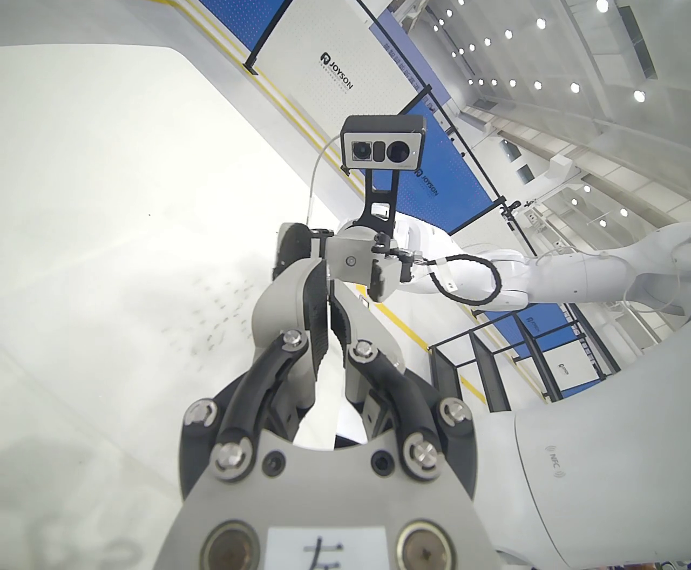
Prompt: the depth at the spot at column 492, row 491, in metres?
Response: about 0.331 m

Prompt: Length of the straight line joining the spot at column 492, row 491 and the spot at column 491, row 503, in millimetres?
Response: about 15 mm

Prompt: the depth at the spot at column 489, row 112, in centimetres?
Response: about 569.4 cm

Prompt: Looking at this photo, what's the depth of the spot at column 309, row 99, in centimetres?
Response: about 240.6 cm

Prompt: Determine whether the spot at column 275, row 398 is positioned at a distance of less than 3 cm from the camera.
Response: no

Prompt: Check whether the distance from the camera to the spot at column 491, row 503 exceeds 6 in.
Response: yes

